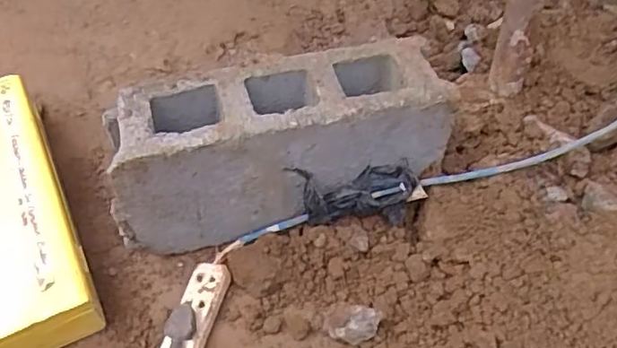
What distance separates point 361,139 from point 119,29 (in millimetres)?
561

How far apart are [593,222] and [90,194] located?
25.56 inches

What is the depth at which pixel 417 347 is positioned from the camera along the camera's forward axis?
2.129 ft

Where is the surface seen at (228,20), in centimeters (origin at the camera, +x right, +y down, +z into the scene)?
(-13.9, -26.7, 103.5)

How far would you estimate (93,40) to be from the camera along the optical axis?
1.01m

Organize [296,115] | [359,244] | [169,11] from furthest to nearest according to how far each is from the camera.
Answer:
1. [169,11]
2. [359,244]
3. [296,115]

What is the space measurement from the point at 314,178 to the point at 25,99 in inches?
16.06

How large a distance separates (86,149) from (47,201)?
16.5 cm

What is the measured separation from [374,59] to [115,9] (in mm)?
566

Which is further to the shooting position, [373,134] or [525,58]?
[525,58]

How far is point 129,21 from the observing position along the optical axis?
3.413 ft

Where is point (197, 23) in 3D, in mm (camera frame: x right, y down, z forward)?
(-191, -259, 1029)

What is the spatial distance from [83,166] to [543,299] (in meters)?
0.62

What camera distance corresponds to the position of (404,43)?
2.395 ft

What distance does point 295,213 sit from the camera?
0.74 meters

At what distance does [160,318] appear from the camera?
2.318 feet

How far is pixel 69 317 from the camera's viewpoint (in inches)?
25.42

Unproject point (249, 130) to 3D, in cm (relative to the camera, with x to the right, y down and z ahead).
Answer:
(-6.3, -4.7, 63.8)

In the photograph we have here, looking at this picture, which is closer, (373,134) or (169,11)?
(373,134)

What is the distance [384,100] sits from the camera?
66.4cm

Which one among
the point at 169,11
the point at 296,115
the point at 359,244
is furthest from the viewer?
the point at 169,11

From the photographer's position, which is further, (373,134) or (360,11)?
(360,11)

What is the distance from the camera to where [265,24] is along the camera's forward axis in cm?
103.9
